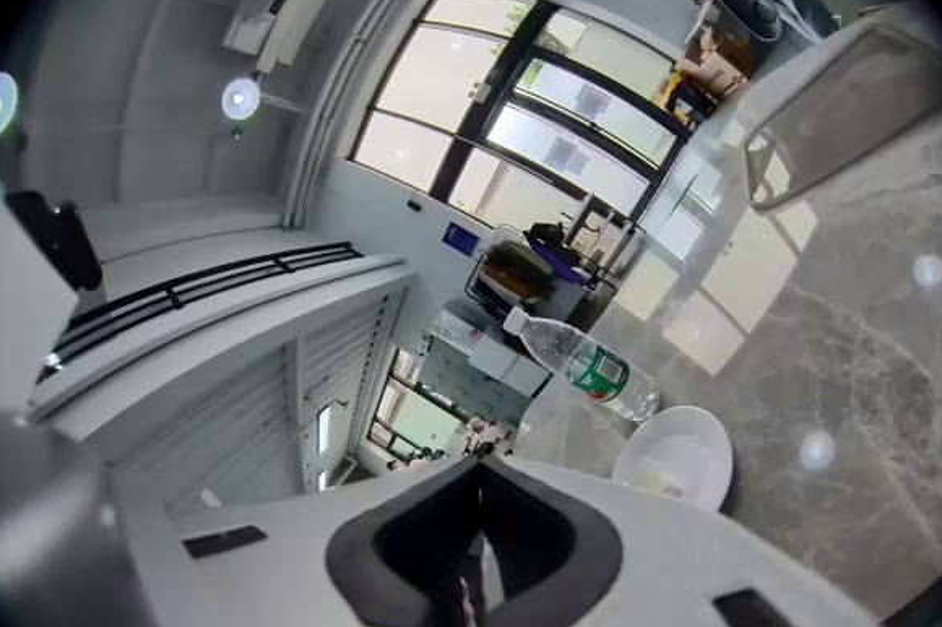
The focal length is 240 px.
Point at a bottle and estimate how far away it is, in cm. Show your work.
Pixel: (562, 350)
Edge pixels: (570, 380), (595, 342)
Span in the image = √((595 − 570)² + (380 − 342)²) = 45 px
True span ≈ 6.1 cm
Depth = focal length × true span ÷ span in the image = 240 × 6.1 ÷ 45 = 32.5 cm
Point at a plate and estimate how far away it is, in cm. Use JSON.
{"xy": [681, 454], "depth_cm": 22.4}
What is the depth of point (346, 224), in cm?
371.9
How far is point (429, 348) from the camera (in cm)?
371.3
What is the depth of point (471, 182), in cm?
337.0
